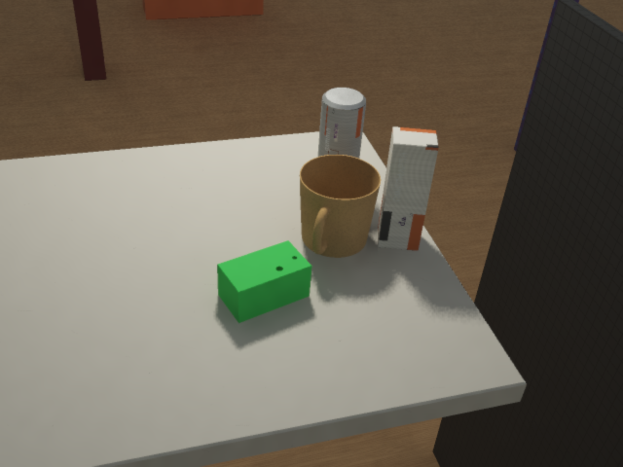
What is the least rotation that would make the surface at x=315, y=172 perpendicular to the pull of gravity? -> 86 degrees.
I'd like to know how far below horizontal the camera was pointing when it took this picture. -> 38 degrees.
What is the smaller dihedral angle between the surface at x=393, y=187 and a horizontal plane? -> 90 degrees.
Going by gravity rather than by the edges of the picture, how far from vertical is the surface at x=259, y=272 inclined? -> 90 degrees.
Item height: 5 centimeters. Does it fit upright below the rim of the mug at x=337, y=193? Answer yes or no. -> Yes.
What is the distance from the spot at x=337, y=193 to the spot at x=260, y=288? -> 20 centimeters.
